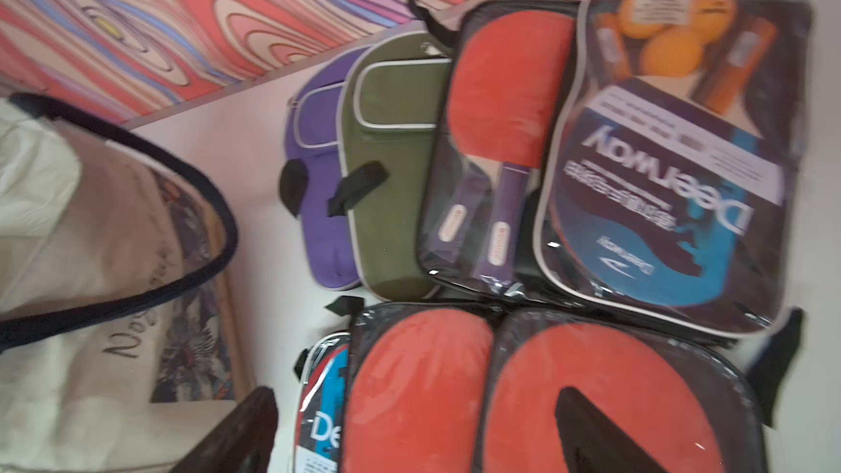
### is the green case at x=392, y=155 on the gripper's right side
no

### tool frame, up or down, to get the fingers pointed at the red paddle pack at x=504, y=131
up

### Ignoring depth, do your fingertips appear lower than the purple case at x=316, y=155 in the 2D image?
yes

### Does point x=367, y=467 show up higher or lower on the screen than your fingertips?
lower

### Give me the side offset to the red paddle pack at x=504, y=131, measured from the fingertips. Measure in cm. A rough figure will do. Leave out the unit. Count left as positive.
-8

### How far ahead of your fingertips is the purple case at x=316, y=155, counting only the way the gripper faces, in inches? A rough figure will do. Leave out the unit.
13

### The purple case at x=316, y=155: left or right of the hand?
left

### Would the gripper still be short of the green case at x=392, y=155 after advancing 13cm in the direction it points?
yes

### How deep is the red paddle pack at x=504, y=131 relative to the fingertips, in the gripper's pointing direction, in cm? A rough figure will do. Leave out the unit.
24

